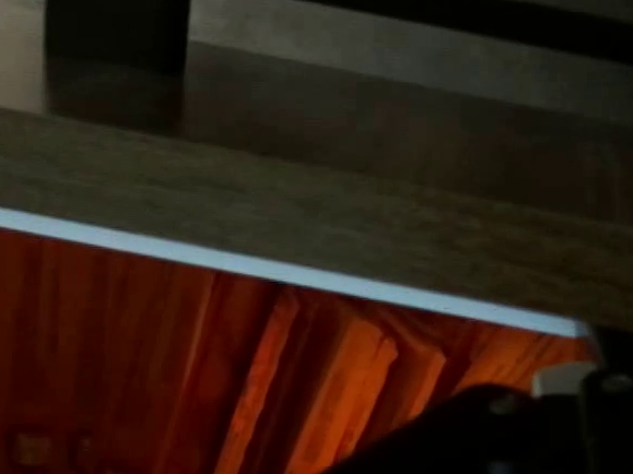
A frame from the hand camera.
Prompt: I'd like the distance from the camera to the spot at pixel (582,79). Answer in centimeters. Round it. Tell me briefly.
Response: The depth of the spot at pixel (582,79) is 100 cm.

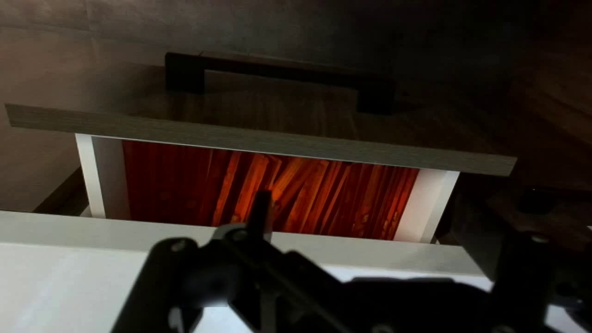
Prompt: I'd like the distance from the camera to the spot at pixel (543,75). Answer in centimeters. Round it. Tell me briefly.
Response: The depth of the spot at pixel (543,75) is 91 cm.

